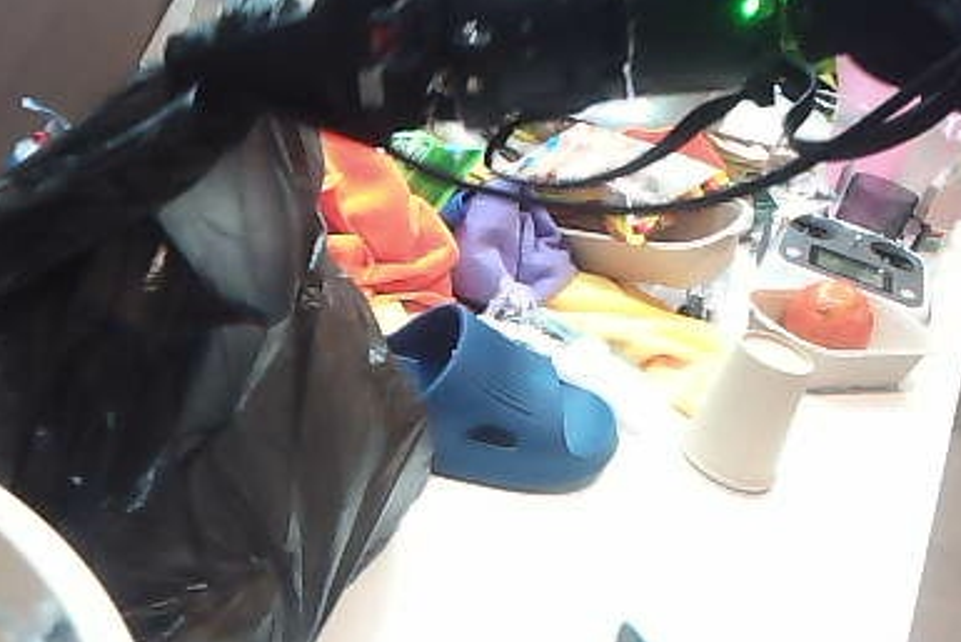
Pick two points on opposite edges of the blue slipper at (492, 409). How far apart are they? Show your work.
Physical span ≈ 10.6 cm
Edge pixels: (448, 479), (531, 348)
Span in the image = √((531 − 448)² + (479 − 348)²) = 155 px
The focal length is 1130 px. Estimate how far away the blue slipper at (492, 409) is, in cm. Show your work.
Depth = focal length × physical span ÷ span in the image = 1130 × 10.6 ÷ 155 = 77.3 cm
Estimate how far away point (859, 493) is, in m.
0.861
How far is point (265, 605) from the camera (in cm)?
44.6
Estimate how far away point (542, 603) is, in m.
0.656
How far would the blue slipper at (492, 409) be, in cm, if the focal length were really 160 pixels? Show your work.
Depth = focal length × physical span ÷ span in the image = 160 × 10.6 ÷ 155 = 10.9 cm
